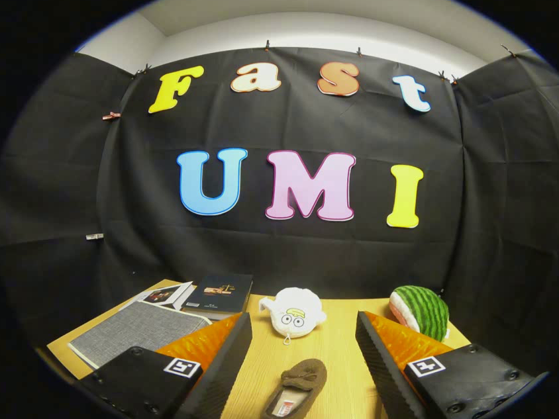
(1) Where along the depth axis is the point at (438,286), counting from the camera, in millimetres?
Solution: The point at (438,286) sits about 823 mm away.
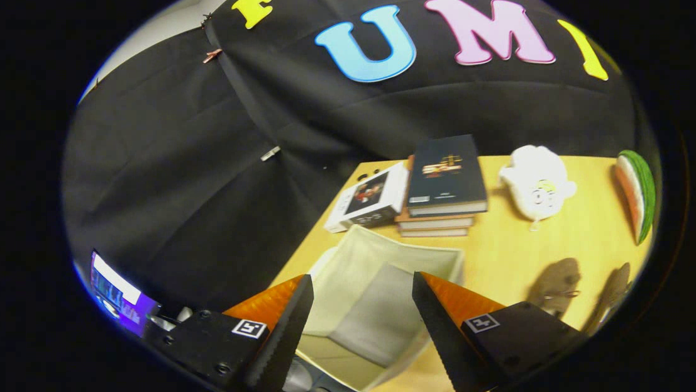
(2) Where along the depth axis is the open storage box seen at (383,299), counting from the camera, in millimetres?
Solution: The open storage box seen at (383,299) sits about 367 mm away.
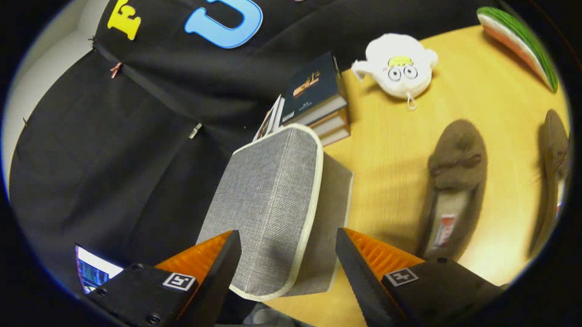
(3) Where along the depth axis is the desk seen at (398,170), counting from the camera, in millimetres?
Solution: The desk seen at (398,170) sits about 312 mm away.
